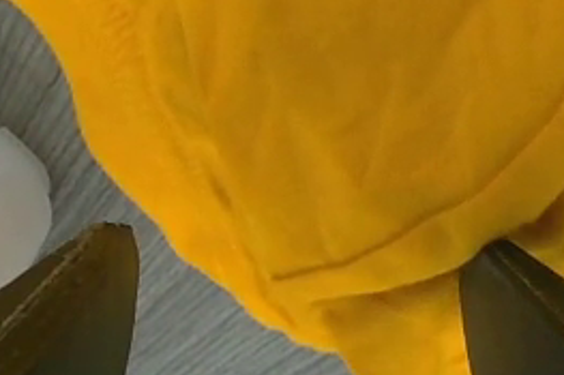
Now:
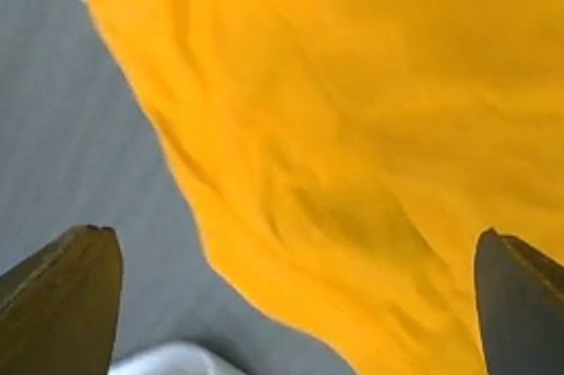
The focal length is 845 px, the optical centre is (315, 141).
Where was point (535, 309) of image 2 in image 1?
on the gripper
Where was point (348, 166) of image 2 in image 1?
out of view
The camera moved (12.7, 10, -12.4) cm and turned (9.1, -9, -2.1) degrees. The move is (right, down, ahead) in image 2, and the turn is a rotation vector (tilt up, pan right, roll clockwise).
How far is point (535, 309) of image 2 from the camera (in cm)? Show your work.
In image 1: it moves with the camera, so can't triangulate
Depth ~ 11.0 cm
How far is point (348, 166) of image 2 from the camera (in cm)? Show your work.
In image 1: out of view, so can't triangulate
Depth ~ 25.0 cm
